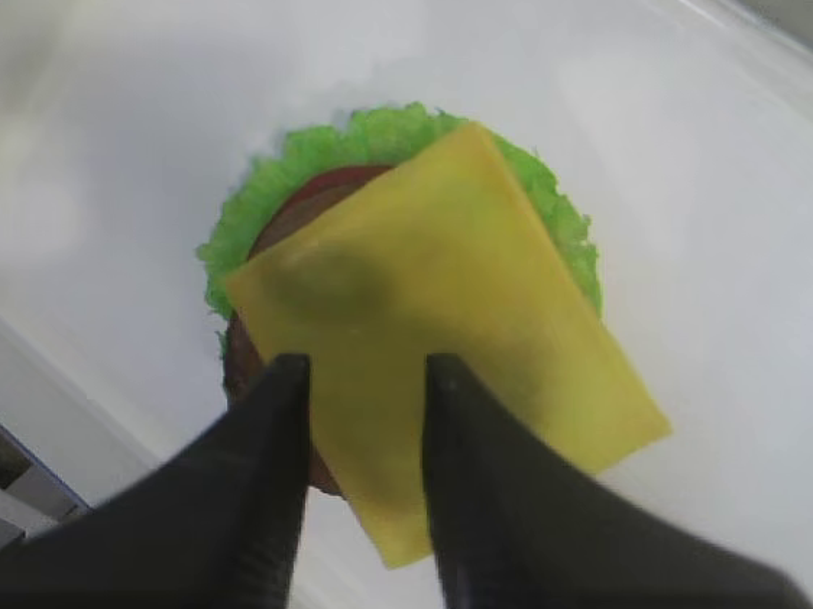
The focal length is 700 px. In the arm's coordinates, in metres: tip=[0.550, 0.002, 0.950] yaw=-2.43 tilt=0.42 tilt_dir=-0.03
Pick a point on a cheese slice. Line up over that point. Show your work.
Cheese slice: pixel (437, 258)
Where the gripper would land: (472, 333)
Gap right in the image: about -0.001 m
Gap up in the image: about 0.028 m
Image right, in the arm's axes = (cos(yaw), sin(yaw)) = (cos(-2.43), sin(-2.43)) = (-0.757, -0.653)
Image up, in the arm's axes = (-sin(yaw), cos(yaw)) = (0.653, -0.757)
Move = gap right * image right + gap up * image up = -0.001 * (-0.757, -0.653) + 0.028 * (0.653, -0.757) = (0.019, -0.021) m
New position = tip + move = (0.550, 0.002) + (0.019, -0.021) = (0.569, -0.019) m
Length of the move = sqrt(0.019^2 + (-0.021)^2) = 0.028 m
Lined up before the move (within 0.02 m)? 0.028 >= 0.02, so no
